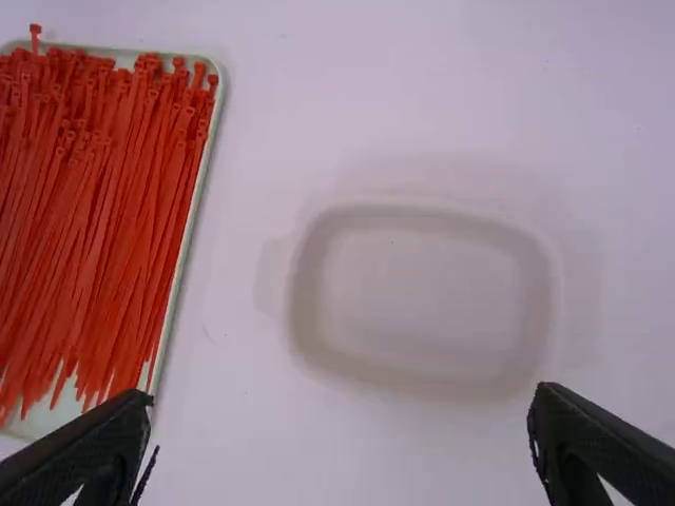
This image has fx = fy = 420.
<question>I need to know which is nearer the camera, the pale rectangular tray at pixel [32, 422] or the surface at [379, 465].</question>
<answer>surface at [379, 465]</answer>
<question>I need to know which is nearer the camera, the surface at [420, 17] or the surface at [612, 253].</question>
<answer>surface at [612, 253]</answer>
<question>Estimate depth: the surface at [87, 368]. [cm] Roughly is fine. Number only.</question>
<answer>37</answer>
<question>Let me know the depth of the surface at [391, 102]. [cm] Roughly is fine. Number only.</question>
<answer>36</answer>
<question>Depth reading at the surface at [348, 410], in cm? Roughly is fine. Number only.</question>
<answer>33</answer>
<question>What is the distance between the camera and the surface at [218, 354], in cm? Roughly is fine. Number only.</question>
<answer>35</answer>
